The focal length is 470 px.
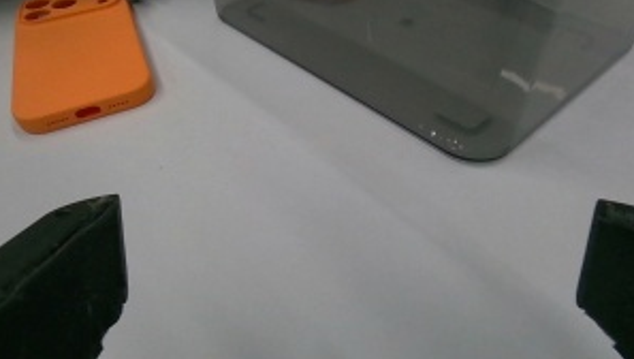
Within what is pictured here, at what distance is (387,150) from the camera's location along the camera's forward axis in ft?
0.731

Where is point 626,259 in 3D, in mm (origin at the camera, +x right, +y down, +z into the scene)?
(49, 13, 75)

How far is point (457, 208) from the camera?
0.197m

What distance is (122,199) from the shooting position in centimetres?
20.9

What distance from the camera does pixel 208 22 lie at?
32.1cm

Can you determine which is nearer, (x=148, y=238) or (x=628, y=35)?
(x=148, y=238)

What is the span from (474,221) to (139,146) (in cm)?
16.4

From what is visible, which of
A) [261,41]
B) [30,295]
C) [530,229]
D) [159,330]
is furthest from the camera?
[261,41]

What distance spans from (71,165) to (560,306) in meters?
0.222

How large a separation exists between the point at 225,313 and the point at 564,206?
14.4cm

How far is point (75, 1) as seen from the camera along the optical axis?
0.329 meters

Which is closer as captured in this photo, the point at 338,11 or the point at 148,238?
the point at 148,238

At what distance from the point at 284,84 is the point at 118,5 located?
0.150 m

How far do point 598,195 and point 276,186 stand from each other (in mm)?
138

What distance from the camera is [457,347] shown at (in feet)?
0.513

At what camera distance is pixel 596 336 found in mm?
157

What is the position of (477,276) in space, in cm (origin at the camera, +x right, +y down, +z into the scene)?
(5.9, 3.6, 17.5)

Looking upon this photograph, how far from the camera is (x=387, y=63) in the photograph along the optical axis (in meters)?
0.220

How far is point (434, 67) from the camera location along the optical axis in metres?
0.200

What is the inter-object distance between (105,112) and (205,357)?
156mm

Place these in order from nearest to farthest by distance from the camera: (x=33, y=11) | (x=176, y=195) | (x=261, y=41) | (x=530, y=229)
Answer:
(x=530, y=229) → (x=176, y=195) → (x=261, y=41) → (x=33, y=11)

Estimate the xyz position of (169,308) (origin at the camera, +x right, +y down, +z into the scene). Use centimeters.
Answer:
(-5.5, 4.8, 17.1)

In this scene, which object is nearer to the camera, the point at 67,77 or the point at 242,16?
the point at 67,77
